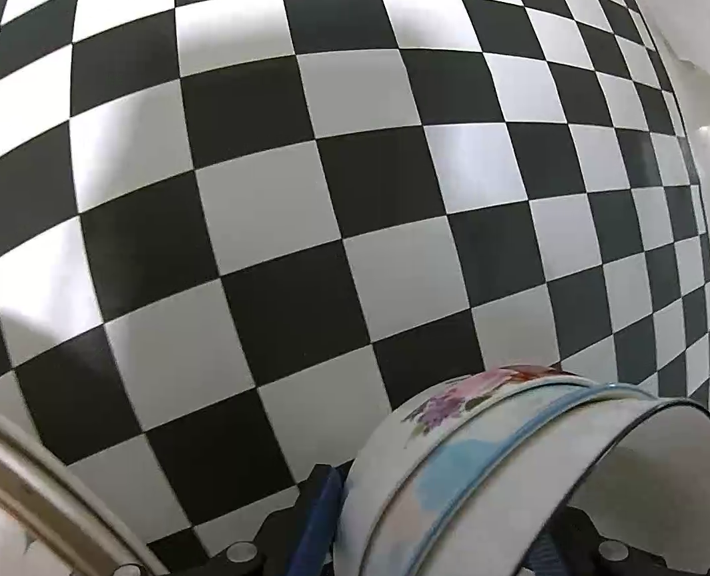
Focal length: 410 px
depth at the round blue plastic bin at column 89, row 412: round blue plastic bin not visible
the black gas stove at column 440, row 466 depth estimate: not in view
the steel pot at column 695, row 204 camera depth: not visible
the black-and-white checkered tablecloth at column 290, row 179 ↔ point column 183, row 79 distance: 5.8 cm
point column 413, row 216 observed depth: 14.9 cm
